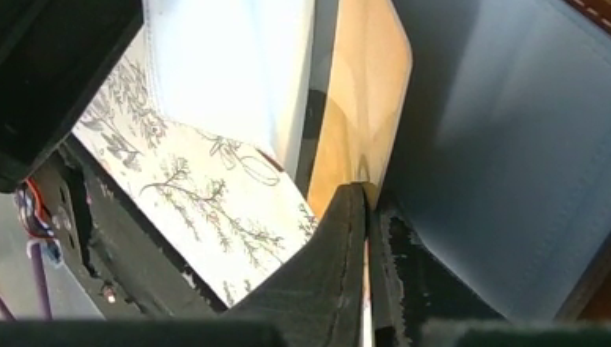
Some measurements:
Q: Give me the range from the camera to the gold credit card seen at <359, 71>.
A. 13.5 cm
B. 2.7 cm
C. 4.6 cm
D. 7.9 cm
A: A. 13.5 cm
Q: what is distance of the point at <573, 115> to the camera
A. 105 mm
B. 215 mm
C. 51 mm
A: A. 105 mm
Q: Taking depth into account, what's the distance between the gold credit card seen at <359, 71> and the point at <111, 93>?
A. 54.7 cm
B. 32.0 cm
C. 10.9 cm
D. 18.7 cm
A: D. 18.7 cm
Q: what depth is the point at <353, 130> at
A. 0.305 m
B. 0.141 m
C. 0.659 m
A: B. 0.141 m
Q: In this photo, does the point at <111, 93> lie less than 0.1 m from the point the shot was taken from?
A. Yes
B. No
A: B. No
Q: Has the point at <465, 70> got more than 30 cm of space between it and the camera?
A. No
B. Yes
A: A. No
